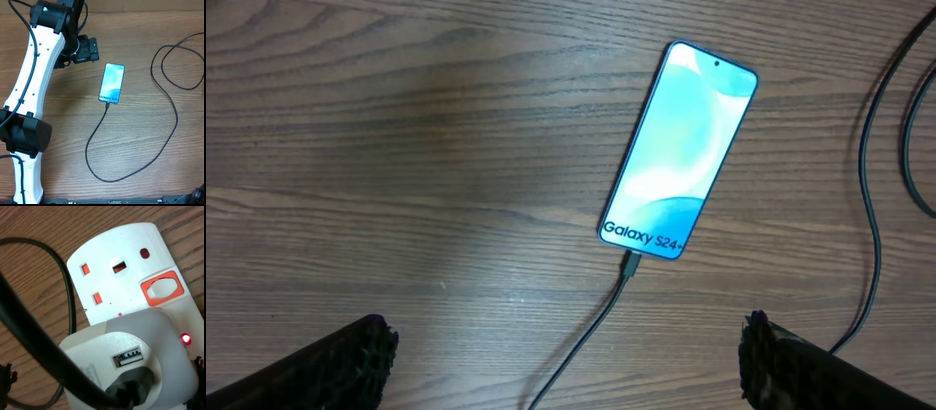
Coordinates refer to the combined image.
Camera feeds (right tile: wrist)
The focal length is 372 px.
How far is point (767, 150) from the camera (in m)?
0.30
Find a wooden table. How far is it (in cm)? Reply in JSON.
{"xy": [377, 171], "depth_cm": 26.6}
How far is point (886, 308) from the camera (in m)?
0.38
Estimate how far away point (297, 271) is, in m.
0.28
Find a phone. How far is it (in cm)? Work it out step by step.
Pixel: (680, 148)
Edges: (635, 251), (716, 57)
Apparent size = √((716 - 635)² + (251 - 57)²) = 210 px
True size ≈ 16.1 cm
Depth = focal length · true size / apparent size = 372 · 16.1 / 210 = 28.5 cm
